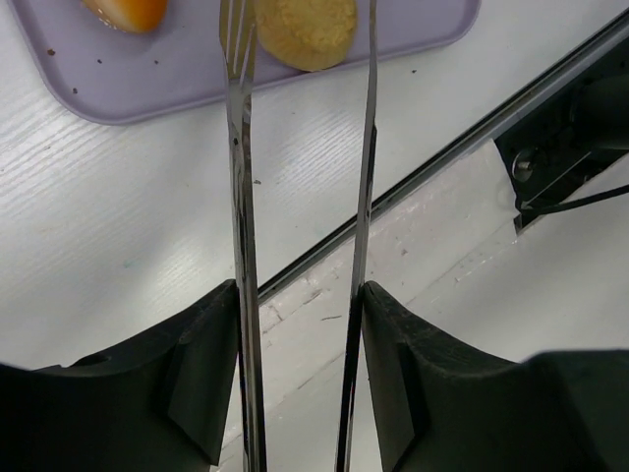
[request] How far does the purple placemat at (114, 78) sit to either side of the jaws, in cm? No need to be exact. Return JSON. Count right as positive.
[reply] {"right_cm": -12}
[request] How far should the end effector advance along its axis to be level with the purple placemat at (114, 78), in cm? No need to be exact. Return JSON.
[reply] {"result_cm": 15}
